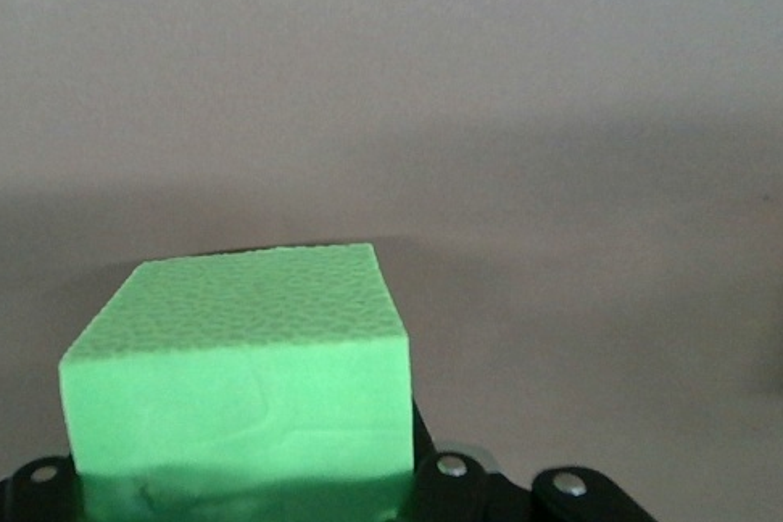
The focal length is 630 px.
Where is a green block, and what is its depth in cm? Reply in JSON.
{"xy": [236, 389], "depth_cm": 10.7}
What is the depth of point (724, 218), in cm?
18.1
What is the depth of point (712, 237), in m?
0.182
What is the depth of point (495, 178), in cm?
17.7
